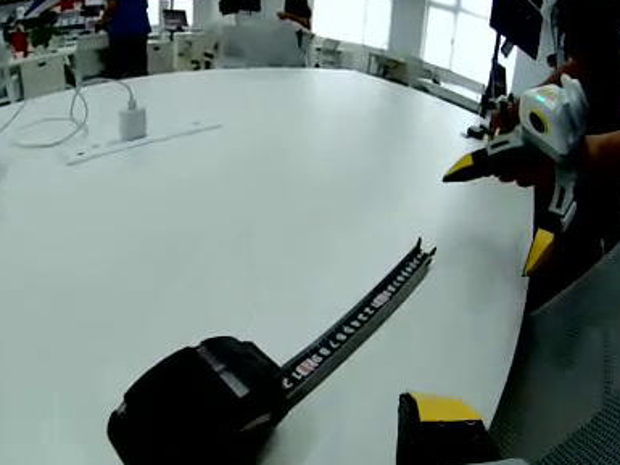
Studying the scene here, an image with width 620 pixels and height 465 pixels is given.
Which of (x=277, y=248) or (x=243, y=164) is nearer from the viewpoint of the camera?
(x=277, y=248)

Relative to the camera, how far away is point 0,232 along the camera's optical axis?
0.25 metres

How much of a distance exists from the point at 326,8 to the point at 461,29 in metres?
2.54

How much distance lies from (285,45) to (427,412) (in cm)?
231.3

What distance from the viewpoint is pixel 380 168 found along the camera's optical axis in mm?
566

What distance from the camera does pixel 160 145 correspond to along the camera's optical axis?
1.620ft

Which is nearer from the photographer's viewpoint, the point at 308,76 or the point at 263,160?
the point at 263,160

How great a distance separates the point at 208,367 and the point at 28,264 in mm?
239

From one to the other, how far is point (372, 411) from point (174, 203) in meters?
0.29

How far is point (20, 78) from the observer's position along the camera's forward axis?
6.685 ft

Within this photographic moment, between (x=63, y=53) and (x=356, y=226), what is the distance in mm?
3413

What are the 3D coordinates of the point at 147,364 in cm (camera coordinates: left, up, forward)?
(10.4, -9.0, 19.8)

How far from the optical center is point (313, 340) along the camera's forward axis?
0.821 ft

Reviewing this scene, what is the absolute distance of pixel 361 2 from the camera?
500.0 cm

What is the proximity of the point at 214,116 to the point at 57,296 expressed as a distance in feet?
1.72

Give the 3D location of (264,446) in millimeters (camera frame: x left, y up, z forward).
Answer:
(19, -126, 174)

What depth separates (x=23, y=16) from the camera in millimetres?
3475

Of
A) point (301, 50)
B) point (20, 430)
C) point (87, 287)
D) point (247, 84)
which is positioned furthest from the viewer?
point (301, 50)

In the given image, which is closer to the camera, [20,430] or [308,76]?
[20,430]

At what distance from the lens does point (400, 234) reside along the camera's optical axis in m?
0.40

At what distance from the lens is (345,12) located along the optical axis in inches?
206.51

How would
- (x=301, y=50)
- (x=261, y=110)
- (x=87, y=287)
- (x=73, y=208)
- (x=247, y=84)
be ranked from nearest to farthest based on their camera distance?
1. (x=87, y=287)
2. (x=73, y=208)
3. (x=261, y=110)
4. (x=247, y=84)
5. (x=301, y=50)

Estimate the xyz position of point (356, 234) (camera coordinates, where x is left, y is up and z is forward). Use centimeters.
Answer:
(-5.3, -0.2, 38.2)
